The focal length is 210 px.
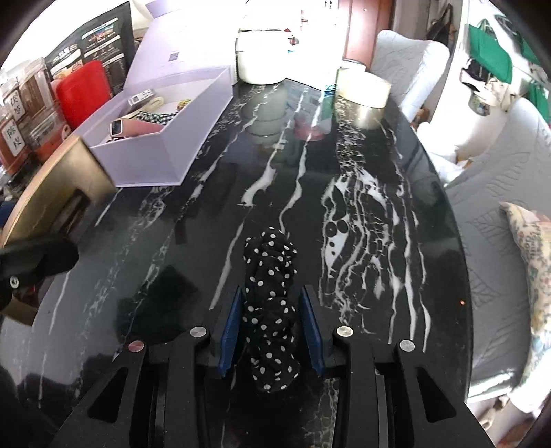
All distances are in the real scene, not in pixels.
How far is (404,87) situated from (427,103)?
72.53 inches

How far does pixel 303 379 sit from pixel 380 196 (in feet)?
0.531

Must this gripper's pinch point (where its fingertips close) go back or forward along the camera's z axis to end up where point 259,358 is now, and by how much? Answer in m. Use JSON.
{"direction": "back", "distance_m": 0.041}

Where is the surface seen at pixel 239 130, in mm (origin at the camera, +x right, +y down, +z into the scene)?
(-39, -128, 233)

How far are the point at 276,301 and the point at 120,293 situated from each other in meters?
0.118

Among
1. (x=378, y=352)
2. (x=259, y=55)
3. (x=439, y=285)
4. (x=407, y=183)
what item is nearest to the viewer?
(x=378, y=352)

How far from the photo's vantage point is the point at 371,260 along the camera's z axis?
0.141 metres

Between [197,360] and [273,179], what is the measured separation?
0.512ft

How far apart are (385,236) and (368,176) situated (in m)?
0.071

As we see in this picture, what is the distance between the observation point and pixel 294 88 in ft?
1.073

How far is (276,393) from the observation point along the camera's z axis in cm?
9.6

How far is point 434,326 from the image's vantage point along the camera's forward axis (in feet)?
0.362

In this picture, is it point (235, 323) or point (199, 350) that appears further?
point (235, 323)

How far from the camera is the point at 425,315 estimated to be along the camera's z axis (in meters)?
0.116

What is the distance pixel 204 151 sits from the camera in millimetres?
210

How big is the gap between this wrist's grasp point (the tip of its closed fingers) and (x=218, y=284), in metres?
0.036

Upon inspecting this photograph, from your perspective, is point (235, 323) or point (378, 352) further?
point (235, 323)

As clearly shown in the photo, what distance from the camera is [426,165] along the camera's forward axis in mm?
211

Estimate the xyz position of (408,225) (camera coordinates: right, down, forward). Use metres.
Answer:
(0.120, -0.008, 0.158)

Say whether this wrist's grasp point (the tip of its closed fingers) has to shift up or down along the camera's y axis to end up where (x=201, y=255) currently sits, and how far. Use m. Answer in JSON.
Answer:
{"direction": "up", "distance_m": 0.022}

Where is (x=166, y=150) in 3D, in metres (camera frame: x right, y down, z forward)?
(-0.087, -0.070, 0.150)

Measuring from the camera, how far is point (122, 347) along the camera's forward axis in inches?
4.09

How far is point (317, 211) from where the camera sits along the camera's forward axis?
16.5cm

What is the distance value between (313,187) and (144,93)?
30.1 centimetres

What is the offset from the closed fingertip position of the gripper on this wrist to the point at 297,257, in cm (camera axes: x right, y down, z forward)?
(1.6, -2.1, 1.4)

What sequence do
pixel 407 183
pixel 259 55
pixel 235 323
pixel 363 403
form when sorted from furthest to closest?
pixel 259 55, pixel 407 183, pixel 235 323, pixel 363 403

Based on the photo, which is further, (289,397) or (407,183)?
(407,183)
